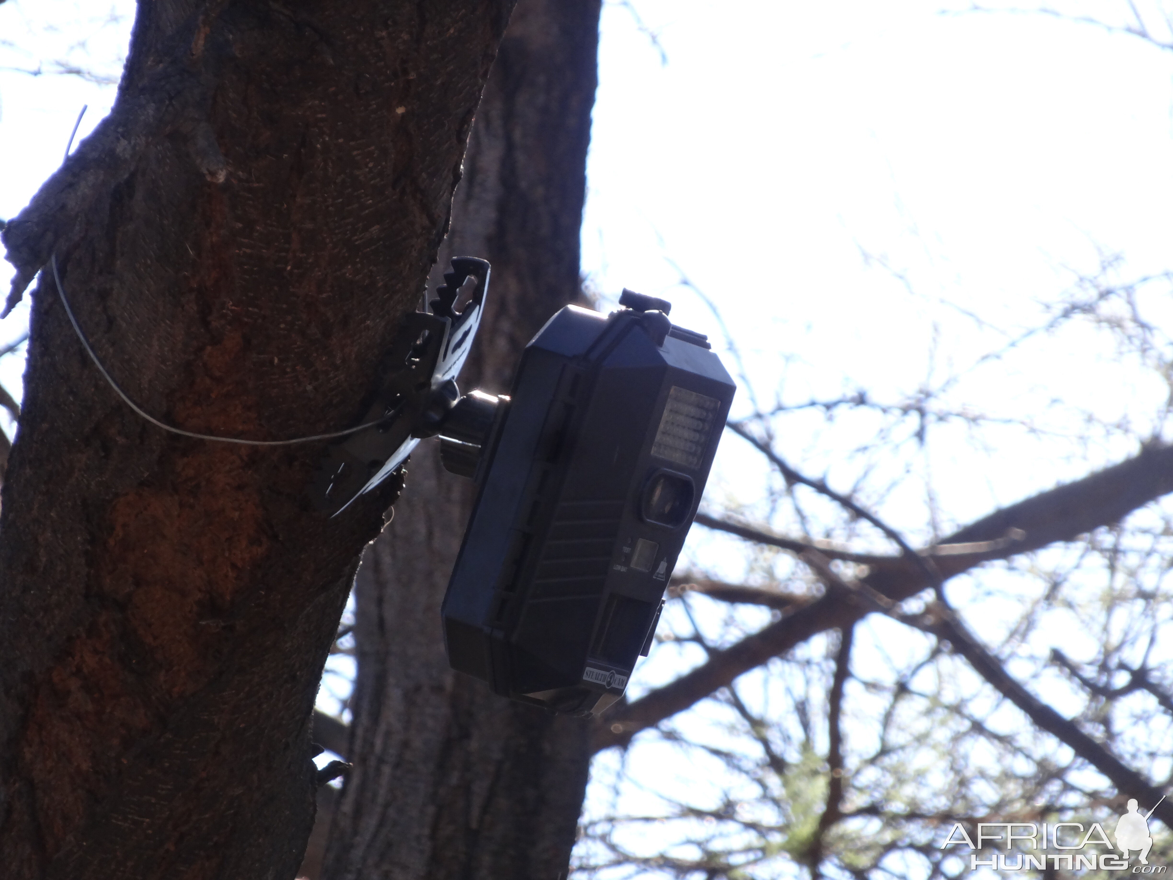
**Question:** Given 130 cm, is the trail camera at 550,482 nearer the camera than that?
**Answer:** Yes.

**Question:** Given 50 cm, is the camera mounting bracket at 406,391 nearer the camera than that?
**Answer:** No.

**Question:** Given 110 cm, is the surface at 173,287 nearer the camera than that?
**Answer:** Yes.

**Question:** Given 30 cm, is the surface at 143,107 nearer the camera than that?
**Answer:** No.

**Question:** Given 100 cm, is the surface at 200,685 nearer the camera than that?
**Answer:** Yes.

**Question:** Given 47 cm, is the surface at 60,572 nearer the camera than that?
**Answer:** No.

